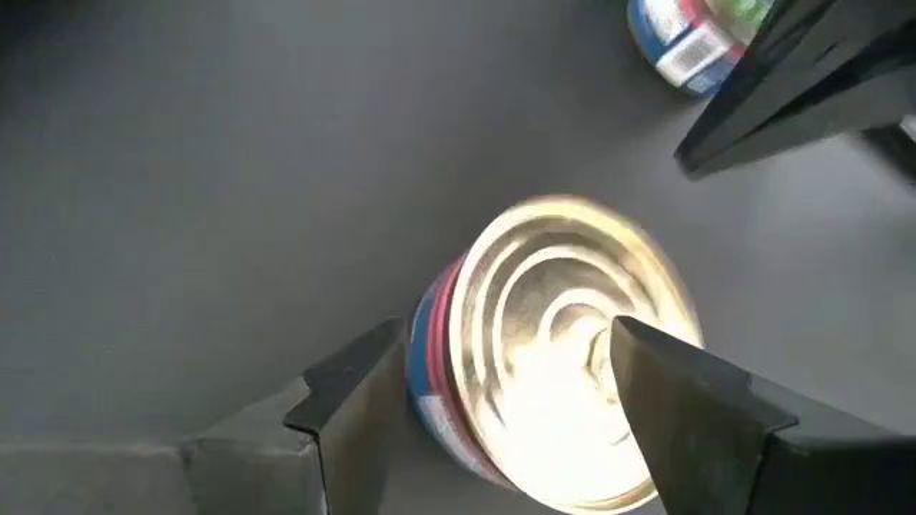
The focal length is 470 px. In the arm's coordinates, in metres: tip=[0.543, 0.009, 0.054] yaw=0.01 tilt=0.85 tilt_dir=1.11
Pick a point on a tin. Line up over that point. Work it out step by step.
Tin: pixel (561, 269)
Spot straight below the gripper: (492, 346)
Gap right in the image: about 0.021 m
Gap up in the image: about 0.024 m
Image right, in the arm's axes = (cos(yaw), sin(yaw)) = (cos(0.01), sin(0.01)) = (1.000, 0.010)
Image up, in the arm's axes = (-sin(yaw), cos(yaw)) = (-0.010, 1.000)
Move = gap right * image right + gap up * image up = 0.021 * (1.000, 0.010) + 0.024 * (-0.010, 1.000) = (0.021, 0.024) m
Target = tip + move = (0.543, 0.009) + (0.021, 0.024) = (0.564, 0.033) m
Distance to move = sqrt(0.021^2 + 0.024^2) = 0.032 m
Lined up before the move (within 0.02 m)? 0.032 >= 0.02, so no
